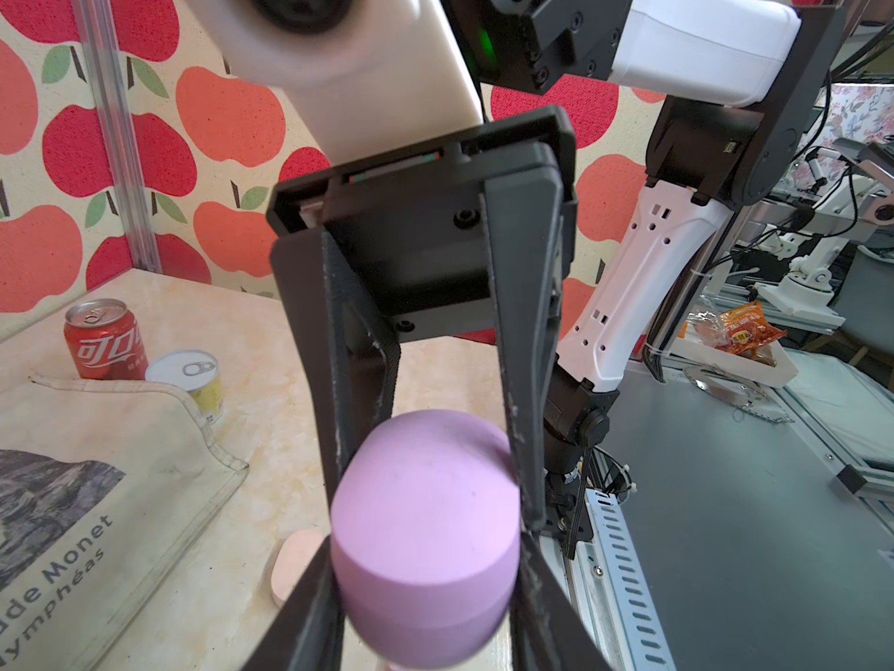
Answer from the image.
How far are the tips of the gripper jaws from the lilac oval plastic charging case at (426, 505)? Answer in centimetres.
2.2 centimetres
